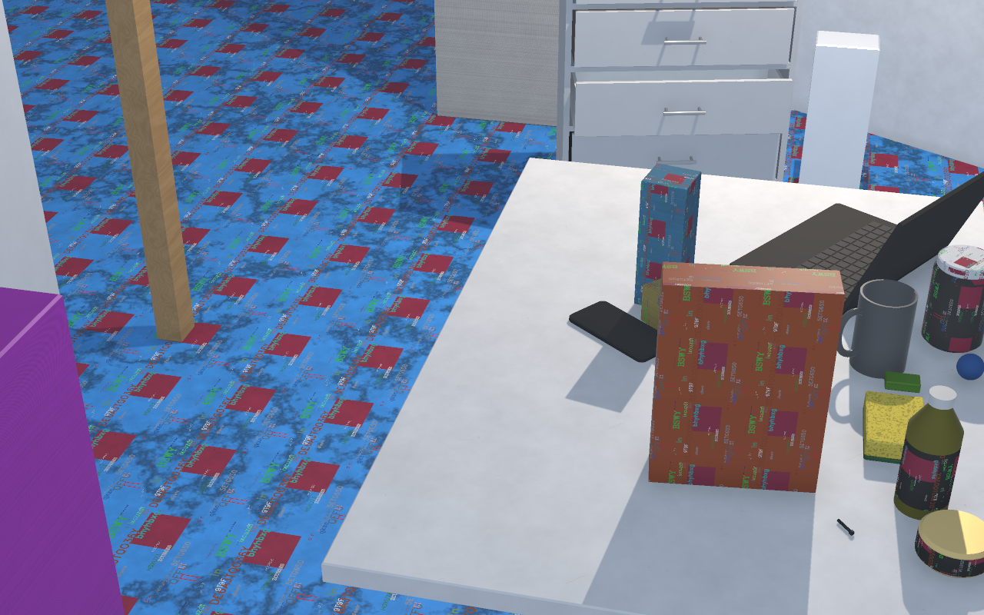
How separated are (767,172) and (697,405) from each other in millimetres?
2192

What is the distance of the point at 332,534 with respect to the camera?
273.2 cm

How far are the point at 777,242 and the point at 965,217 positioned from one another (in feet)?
0.946

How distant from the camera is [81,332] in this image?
11.137 ft

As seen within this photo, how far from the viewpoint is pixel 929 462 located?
1.562 m

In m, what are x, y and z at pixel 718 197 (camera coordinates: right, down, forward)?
(0.390, -0.189, 2.338)

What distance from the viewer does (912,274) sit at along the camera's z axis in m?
2.109

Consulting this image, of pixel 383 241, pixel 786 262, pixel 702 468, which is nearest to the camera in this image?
pixel 702 468

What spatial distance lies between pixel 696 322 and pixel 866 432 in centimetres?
32.0

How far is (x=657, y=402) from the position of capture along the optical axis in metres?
1.607

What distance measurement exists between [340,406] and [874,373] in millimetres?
1535

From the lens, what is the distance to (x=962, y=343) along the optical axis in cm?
190.0

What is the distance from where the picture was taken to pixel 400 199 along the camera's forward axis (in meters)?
4.024

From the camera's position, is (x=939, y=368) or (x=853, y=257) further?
(x=853, y=257)

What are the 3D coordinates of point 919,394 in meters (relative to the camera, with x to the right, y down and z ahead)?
(0.575, 0.117, 1.828)

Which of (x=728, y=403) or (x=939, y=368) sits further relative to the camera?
(x=939, y=368)

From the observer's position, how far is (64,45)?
515.6 cm
